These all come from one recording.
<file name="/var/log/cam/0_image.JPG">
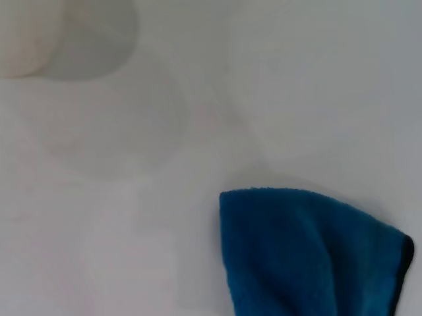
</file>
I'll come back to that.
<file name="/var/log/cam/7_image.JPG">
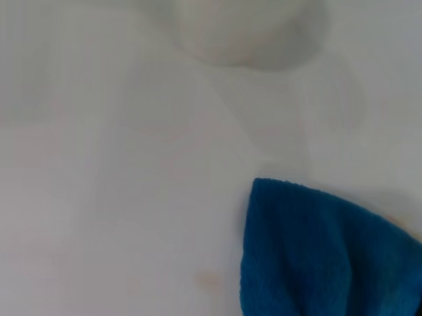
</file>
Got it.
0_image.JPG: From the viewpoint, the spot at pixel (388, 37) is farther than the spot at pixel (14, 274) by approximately 3.0 inches.
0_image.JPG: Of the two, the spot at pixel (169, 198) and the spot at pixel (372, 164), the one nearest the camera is the spot at pixel (169, 198).
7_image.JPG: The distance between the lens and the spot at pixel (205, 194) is 8.8 inches.
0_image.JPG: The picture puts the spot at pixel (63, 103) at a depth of 8.3 inches.
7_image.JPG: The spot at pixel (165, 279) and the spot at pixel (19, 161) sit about 3.8 inches from each other.
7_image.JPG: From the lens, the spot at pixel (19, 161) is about 8.1 inches away.
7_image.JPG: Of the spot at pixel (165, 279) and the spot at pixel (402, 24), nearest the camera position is the spot at pixel (165, 279).
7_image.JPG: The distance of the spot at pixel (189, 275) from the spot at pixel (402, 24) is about 8.1 inches.
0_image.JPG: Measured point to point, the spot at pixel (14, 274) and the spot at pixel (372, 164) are 8.3 inches apart.
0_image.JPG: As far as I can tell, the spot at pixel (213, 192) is 8.9 inches from the camera.
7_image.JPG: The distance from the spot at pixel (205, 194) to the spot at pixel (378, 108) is 4.8 inches.
